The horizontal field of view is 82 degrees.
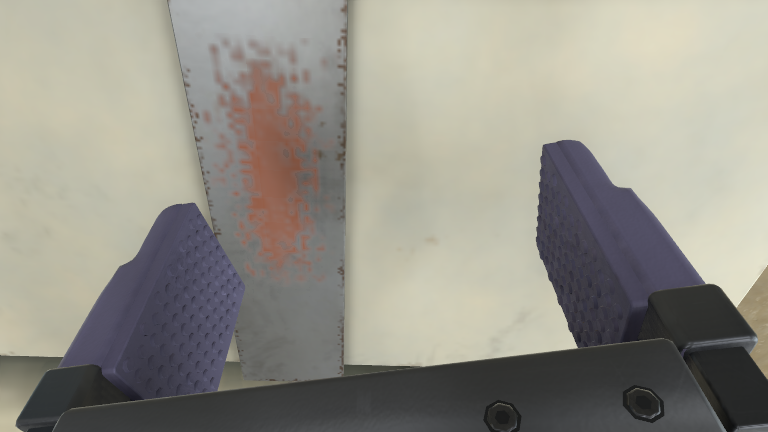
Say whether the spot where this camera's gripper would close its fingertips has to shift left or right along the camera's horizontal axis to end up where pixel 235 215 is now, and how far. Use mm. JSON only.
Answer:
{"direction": "left", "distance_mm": 63}

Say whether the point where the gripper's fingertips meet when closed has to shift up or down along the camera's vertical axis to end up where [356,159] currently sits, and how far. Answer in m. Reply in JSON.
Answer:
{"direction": "up", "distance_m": 0.026}

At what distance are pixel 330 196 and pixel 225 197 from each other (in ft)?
0.149

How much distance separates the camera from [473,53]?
0.538 feet

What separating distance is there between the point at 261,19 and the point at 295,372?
196 millimetres

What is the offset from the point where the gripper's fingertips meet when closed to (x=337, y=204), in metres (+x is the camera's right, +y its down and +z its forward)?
(-0.018, -0.007, 0.063)

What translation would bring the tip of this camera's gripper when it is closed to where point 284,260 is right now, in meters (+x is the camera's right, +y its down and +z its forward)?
(-0.045, 0.019, 0.080)

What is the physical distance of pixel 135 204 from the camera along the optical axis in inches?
7.89

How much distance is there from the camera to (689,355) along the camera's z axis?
0.068 m

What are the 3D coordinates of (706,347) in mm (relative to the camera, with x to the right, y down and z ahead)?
(49, 20, 67)

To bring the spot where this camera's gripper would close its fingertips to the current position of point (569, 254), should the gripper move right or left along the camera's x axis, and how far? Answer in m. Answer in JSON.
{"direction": "right", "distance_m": 0.047}

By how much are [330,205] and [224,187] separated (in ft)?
0.149

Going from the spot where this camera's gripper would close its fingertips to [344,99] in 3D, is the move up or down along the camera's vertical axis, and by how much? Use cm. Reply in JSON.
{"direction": "up", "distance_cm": 4.6}

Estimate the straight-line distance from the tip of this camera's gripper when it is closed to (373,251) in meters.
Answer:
0.088

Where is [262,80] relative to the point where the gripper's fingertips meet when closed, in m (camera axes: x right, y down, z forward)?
(-0.042, -0.052, 0.031)

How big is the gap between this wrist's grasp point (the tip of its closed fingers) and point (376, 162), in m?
0.063

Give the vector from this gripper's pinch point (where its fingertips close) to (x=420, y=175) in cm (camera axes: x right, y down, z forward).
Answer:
(1.9, -2.0, 6.2)

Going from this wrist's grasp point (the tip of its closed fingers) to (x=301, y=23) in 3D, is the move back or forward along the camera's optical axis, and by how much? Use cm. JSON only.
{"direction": "forward", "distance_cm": 2.0}

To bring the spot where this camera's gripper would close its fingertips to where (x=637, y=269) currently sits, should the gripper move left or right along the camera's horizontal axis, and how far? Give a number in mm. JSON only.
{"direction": "right", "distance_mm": 48}

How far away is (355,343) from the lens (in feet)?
0.845
